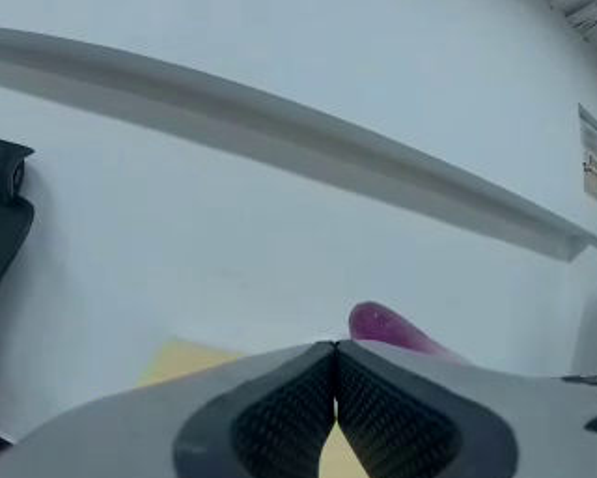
Point to a long ledge, then give the depth in cm.
Answer:
column 196, row 112, 87.8 centimeters
Please tell me the depth of the spot at pixel column 482, row 140 as seen from the camera.
Answer:
90.4 centimeters
Is the spot at pixel column 303, row 45 less than 35 centimeters out from the lens? (yes/no)
Answer:
no
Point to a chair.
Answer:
can't see any chair
